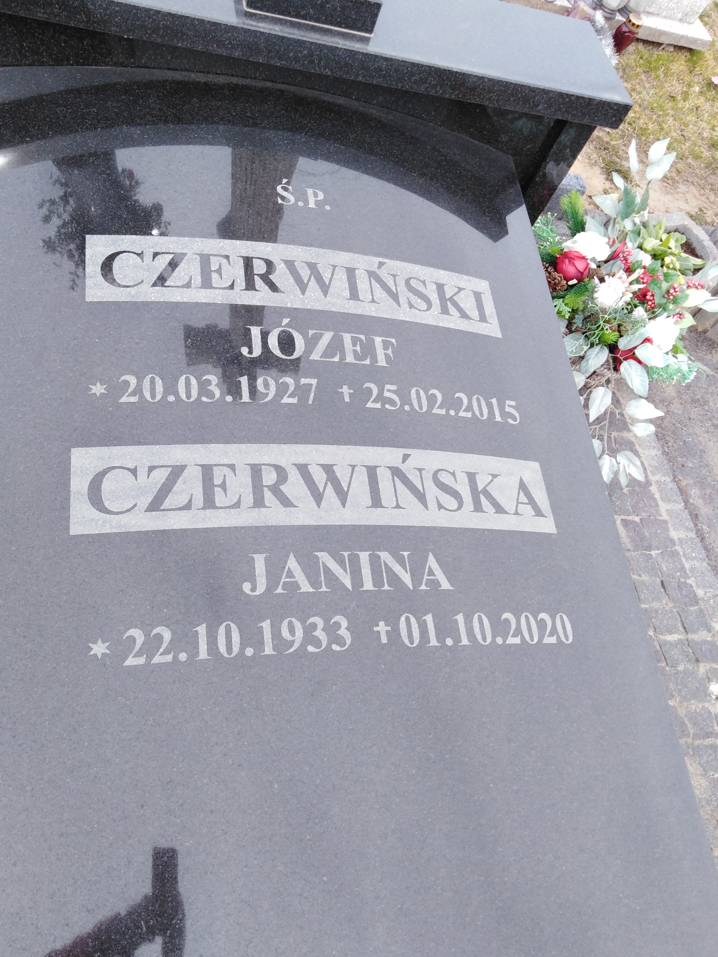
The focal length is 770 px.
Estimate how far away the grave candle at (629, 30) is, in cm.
325.5
